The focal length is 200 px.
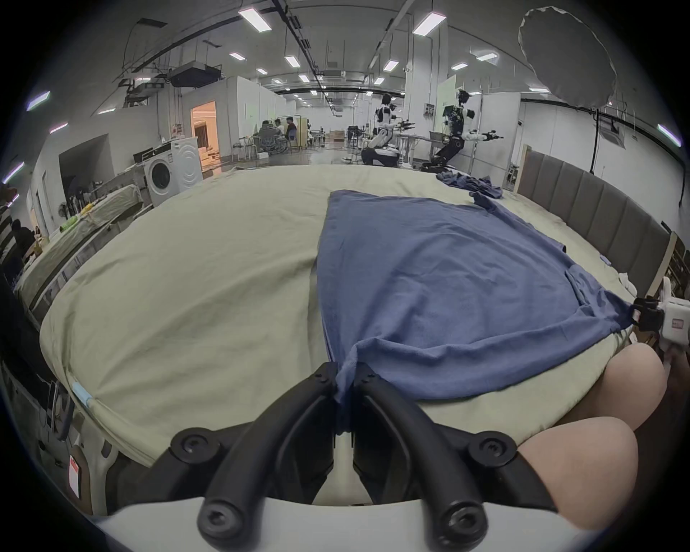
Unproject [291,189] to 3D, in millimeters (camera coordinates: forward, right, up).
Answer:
(535, -151, 250)

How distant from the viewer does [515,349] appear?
5.53 inches

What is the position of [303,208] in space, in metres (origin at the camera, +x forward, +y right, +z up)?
(0.405, -0.087, 0.143)

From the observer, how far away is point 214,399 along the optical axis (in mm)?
115

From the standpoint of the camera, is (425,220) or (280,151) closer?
(425,220)

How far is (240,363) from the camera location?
14.3 cm

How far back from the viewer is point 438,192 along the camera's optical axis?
0.606m

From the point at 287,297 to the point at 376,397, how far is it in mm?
152

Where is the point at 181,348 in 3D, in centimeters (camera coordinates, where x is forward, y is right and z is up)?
(14.3, -15.3, -6.7)

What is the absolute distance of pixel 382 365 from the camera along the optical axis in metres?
0.136

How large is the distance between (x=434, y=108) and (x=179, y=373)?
22.454 feet

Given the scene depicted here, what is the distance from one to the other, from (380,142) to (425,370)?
448.4 centimetres

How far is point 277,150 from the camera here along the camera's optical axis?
18.463 ft

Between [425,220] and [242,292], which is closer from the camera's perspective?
[242,292]

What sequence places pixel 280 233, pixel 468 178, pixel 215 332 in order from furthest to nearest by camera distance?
pixel 468 178
pixel 280 233
pixel 215 332

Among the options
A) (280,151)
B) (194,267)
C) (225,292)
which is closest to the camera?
(225,292)

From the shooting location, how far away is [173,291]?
19.9cm

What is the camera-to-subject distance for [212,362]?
139 millimetres

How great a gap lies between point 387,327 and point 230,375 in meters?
0.135

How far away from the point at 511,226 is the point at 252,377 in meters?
0.634

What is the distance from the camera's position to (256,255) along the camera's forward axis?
0.865 ft

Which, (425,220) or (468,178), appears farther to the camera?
(468,178)

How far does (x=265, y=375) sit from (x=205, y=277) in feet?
0.539
